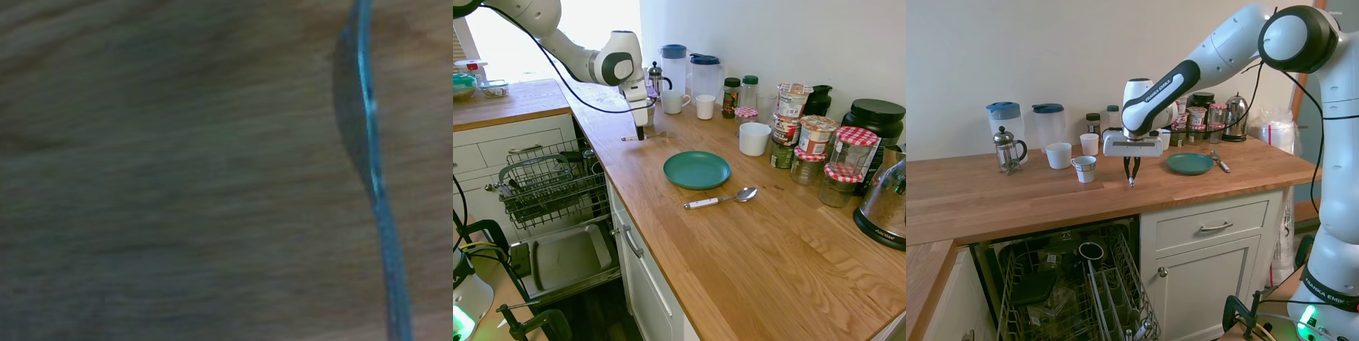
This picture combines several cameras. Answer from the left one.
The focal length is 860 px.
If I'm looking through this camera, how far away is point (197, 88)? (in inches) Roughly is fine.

7 inches, roughly.

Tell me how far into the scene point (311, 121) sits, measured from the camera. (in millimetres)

Maybe 175 millimetres.

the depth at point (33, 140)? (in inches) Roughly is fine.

It's 7 inches away.

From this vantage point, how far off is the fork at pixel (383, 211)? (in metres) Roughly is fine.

The fork at pixel (383, 211) sits about 0.17 metres away.

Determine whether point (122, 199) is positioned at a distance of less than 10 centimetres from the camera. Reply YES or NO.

NO.

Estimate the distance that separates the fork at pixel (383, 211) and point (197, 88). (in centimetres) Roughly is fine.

Looks like 5 centimetres.

